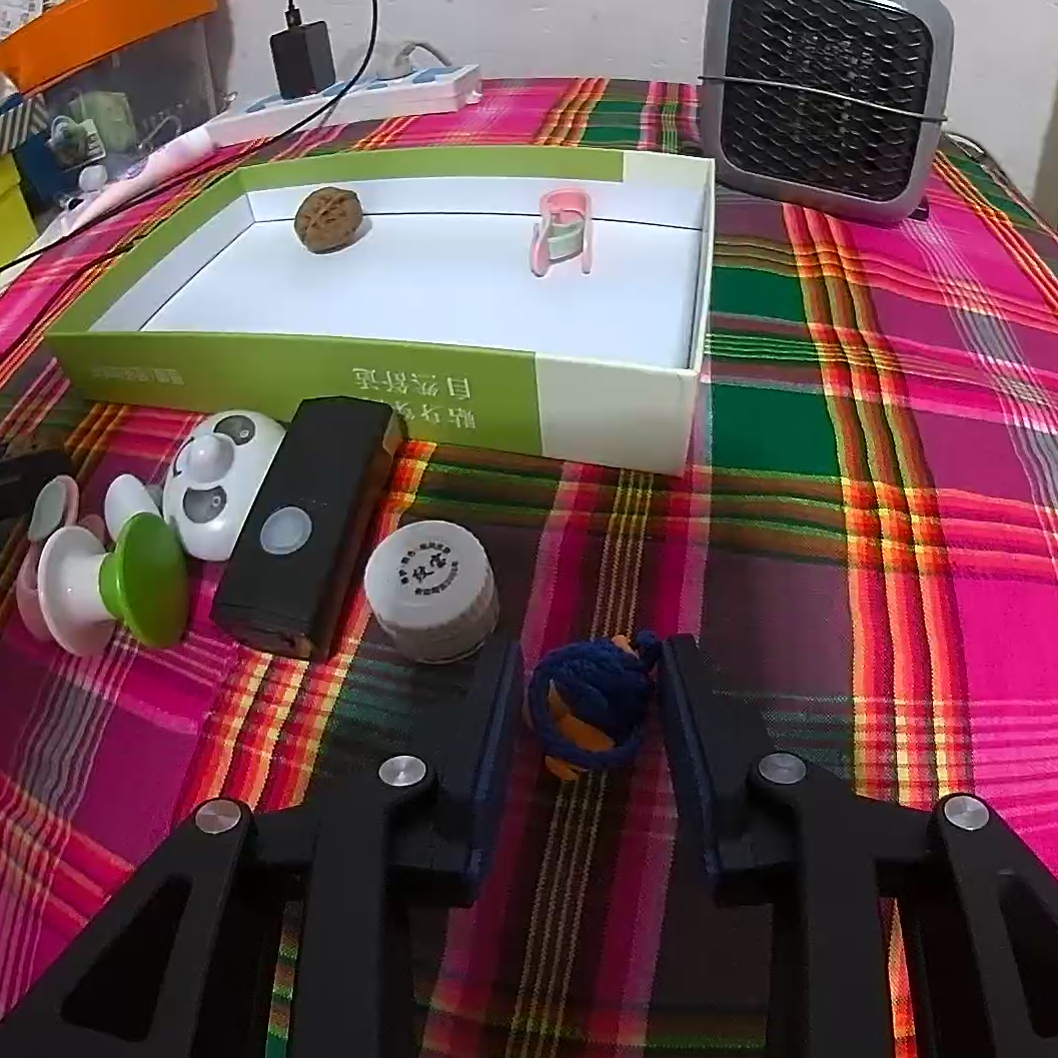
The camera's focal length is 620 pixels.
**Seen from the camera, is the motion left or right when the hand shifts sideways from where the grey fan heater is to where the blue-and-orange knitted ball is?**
left

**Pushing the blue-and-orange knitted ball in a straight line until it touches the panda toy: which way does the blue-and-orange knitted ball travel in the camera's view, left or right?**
left

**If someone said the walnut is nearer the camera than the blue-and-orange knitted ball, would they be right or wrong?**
wrong

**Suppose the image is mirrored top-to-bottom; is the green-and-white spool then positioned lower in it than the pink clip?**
no

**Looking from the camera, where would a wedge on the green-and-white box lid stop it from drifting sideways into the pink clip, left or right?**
right

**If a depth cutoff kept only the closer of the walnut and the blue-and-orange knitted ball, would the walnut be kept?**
no

